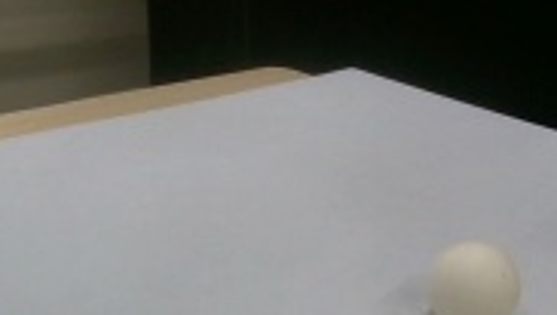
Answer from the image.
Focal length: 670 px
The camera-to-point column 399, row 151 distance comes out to 50.1 centimetres.
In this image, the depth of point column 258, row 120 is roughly 52.8 centimetres.
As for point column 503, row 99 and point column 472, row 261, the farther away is point column 503, row 99.
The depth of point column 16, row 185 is 38.2 centimetres.
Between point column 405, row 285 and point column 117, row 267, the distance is 14.2 centimetres.
